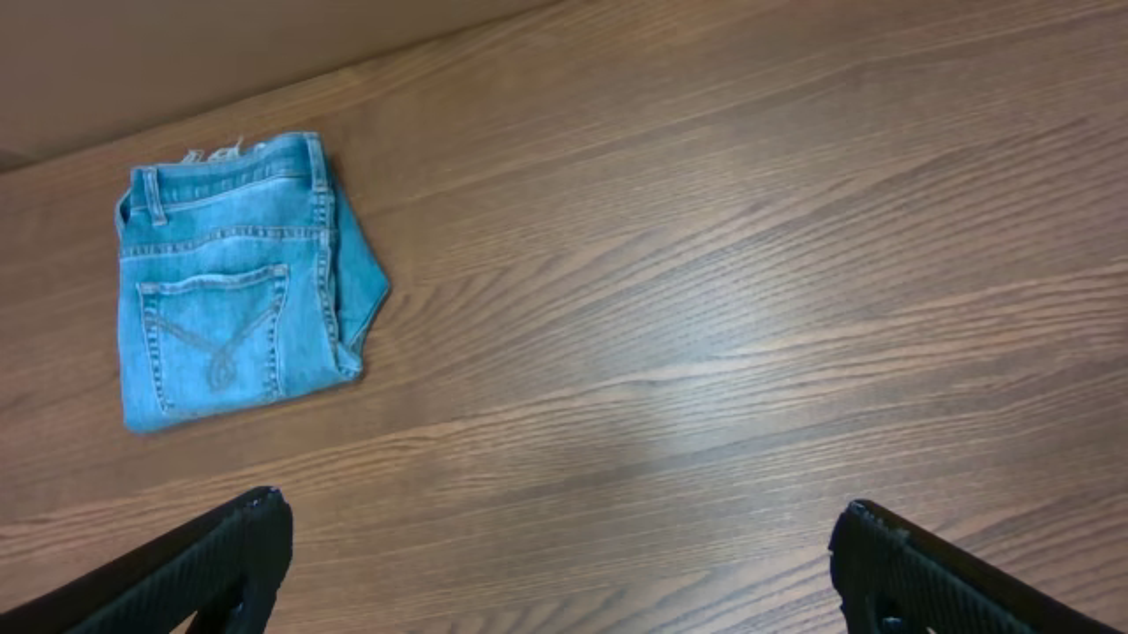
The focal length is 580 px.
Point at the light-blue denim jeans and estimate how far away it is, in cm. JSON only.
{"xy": [252, 275], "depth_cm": 49.3}
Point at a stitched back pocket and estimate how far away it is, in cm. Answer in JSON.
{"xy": [208, 314], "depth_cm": 49.6}
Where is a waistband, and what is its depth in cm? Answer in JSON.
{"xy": [166, 184], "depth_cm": 51.0}
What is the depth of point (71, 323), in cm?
57.4
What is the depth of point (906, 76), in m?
0.50
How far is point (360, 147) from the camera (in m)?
0.56
